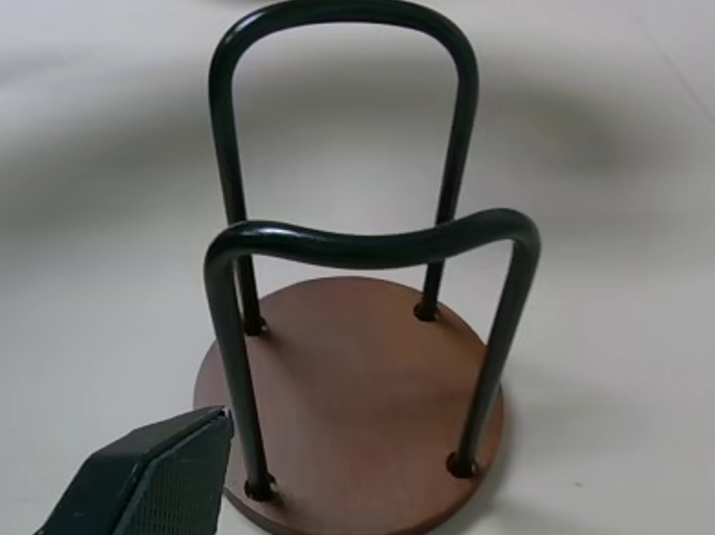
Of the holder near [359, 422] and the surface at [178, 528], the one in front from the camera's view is the surface at [178, 528].
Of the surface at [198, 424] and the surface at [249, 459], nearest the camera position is the surface at [198, 424].
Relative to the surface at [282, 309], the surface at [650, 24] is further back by 167mm.
